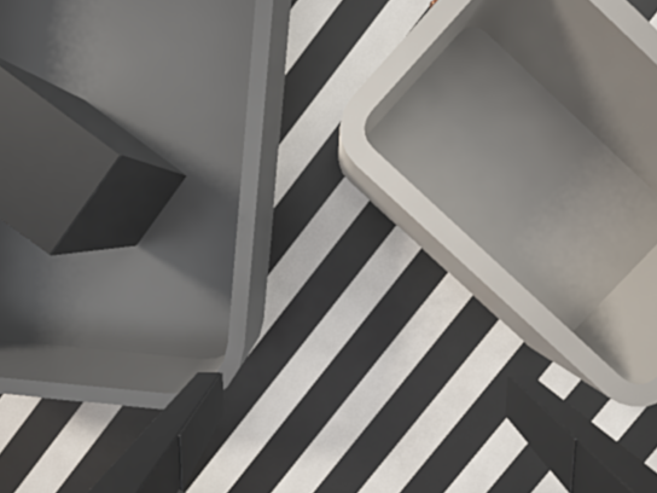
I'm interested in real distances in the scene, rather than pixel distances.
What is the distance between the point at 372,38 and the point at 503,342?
158mm

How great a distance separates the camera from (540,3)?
11.8 cm

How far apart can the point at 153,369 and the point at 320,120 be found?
0.14 metres

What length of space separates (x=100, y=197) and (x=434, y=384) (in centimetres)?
16.2

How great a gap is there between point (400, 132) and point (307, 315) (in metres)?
0.10

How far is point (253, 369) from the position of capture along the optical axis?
16.4 cm

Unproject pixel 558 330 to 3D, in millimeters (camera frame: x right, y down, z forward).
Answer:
(79, 29, 114)

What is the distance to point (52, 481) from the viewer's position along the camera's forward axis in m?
0.17

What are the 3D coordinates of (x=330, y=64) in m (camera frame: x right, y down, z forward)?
(0.001, -0.085, 0.153)

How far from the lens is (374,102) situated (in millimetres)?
109

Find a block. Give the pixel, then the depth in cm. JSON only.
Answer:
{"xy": [50, 160], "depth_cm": 10.7}

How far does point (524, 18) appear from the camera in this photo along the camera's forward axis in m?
0.13

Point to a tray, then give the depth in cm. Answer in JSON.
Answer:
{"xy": [553, 167], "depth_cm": 15.1}

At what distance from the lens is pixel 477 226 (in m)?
0.15

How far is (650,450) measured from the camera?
163 millimetres

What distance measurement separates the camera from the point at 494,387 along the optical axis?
162mm
